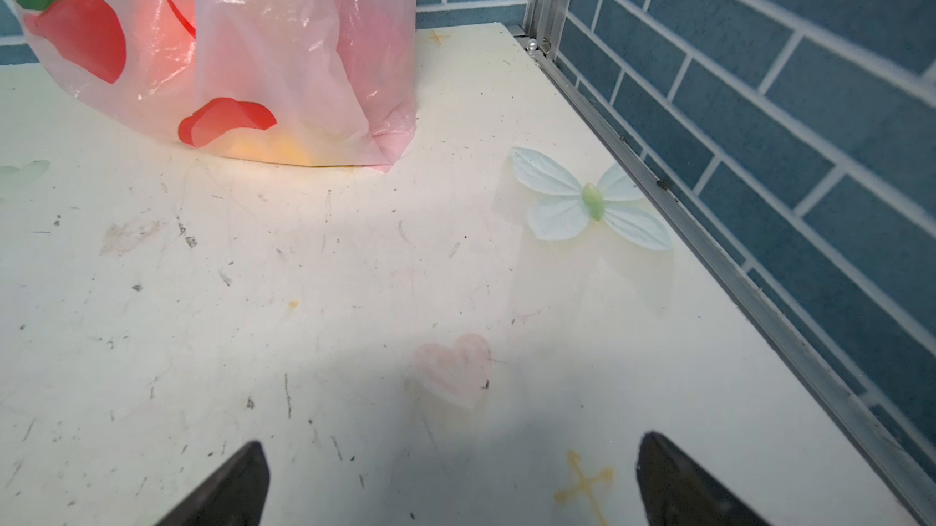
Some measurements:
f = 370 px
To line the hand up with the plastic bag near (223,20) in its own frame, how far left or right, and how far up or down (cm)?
10.2 cm left, 9.5 cm up
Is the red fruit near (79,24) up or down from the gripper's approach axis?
Up
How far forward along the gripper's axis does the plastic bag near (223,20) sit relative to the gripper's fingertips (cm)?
13.8 cm
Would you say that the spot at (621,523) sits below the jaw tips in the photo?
Yes
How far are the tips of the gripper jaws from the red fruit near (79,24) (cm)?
26.8 cm
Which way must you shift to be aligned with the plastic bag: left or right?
Left
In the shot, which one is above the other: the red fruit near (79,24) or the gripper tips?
The red fruit near (79,24)
